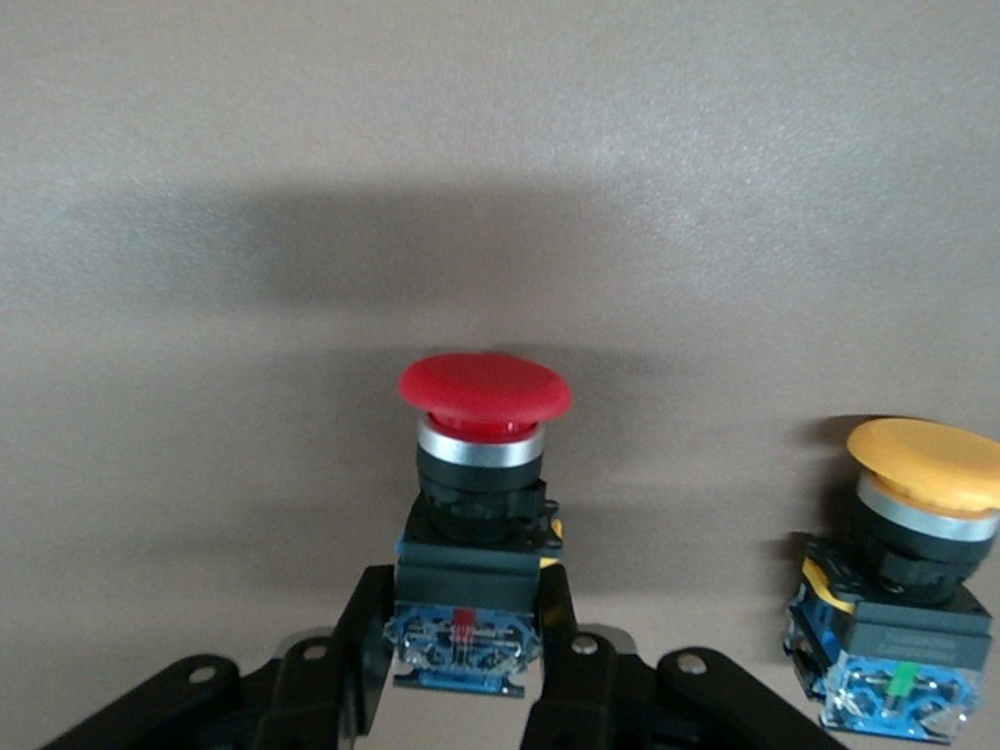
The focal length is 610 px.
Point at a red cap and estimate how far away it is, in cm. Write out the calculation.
Position in the image: (488, 397)
Edge pixels: (403, 397), (571, 397)
Apparent size = 571 - 403 = 168 px
Actual size ~ 3.8 cm
Distance from the camera = focal length * actual size / apparent size = 610 * 3.8 / 168 = 13.8 cm
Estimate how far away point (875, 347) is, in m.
0.15
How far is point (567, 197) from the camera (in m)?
0.15
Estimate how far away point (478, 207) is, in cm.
15.2
